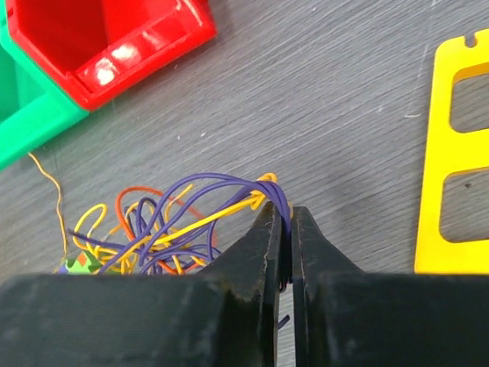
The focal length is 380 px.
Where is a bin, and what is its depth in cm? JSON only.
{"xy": [107, 17], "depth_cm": 33.1}
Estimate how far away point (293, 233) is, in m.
0.113
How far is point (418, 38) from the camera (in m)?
0.221
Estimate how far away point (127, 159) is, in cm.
29.8
